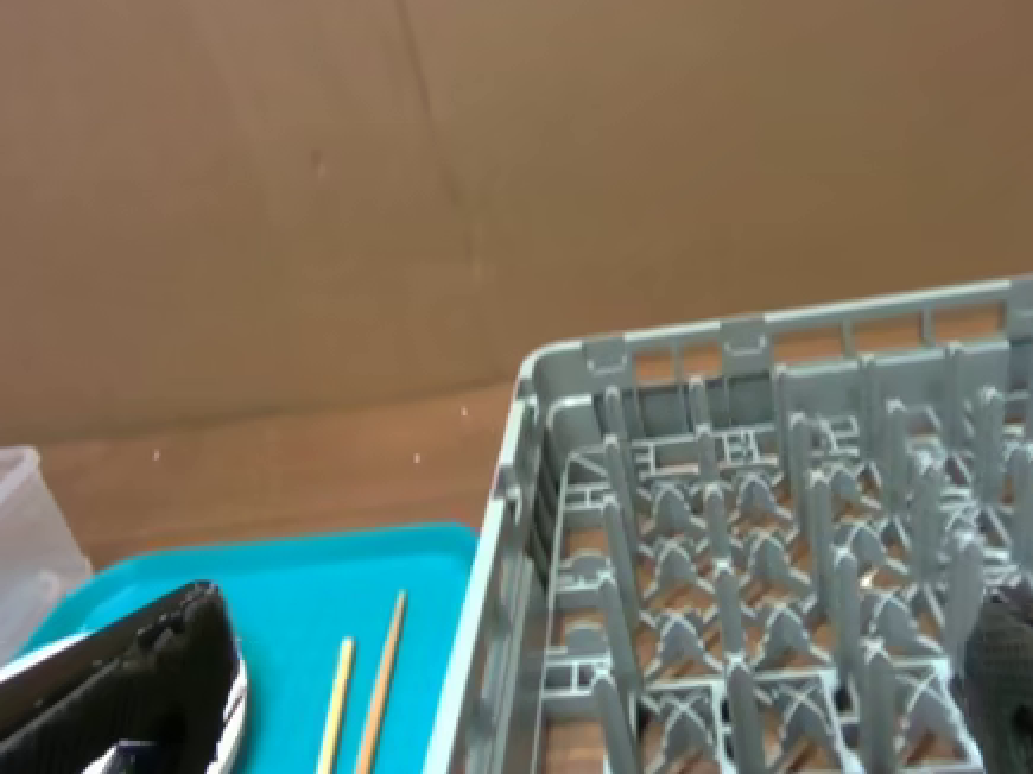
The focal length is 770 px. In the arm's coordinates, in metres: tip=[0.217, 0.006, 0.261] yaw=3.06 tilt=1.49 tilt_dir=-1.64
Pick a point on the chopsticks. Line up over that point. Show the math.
Chopsticks: at (378, 699)
Where the gripper would land: below the picture
Offset right in the picture ~ -0.167 m
Offset up in the picture ~ 0.199 m
Picture right, in the arm's axes = (cos(yaw), sin(yaw)) = (cos(3.06), sin(3.06)) = (-0.997, 0.082)
Picture up, in the arm's axes = (-sin(yaw), cos(yaw)) = (-0.082, -0.997)
Move = offset right * picture right + offset up * picture up = -0.167 * (-0.997, 0.082) + 0.199 * (-0.082, -0.997) = (0.150, -0.212) m
Goal = tip + move = (0.217, 0.006) + (0.150, -0.212) = (0.367, -0.206) m
Length of the move = sqrt(0.150**2 + (-0.212)**2) = 0.260 m
Already lined up (within 0.02 m)? 0.260 >= 0.02, so no
